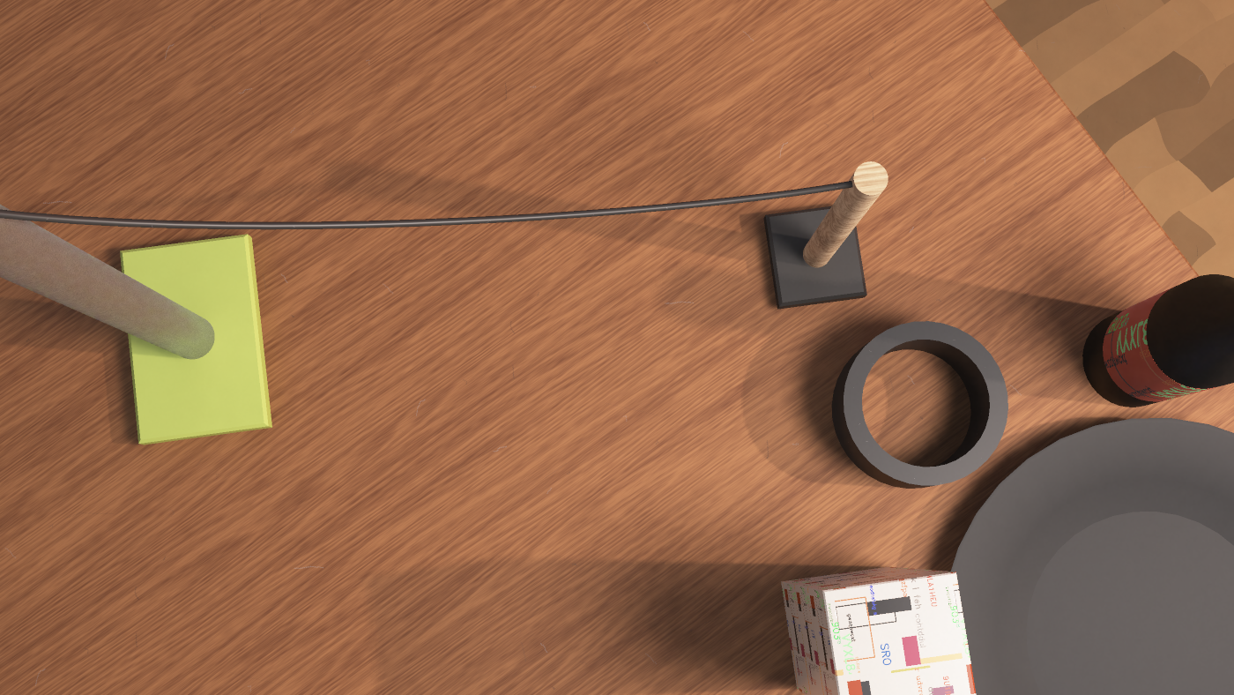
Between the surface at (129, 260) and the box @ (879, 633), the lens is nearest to the box @ (879, 633).
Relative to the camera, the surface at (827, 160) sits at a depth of 0.978 m.
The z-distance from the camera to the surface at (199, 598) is 0.941 m.
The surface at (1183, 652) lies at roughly 0.934 m from the camera.
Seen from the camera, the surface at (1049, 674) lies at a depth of 0.932 m.
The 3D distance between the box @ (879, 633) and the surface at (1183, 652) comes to 0.282 m.
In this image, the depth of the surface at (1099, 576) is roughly 0.940 m.
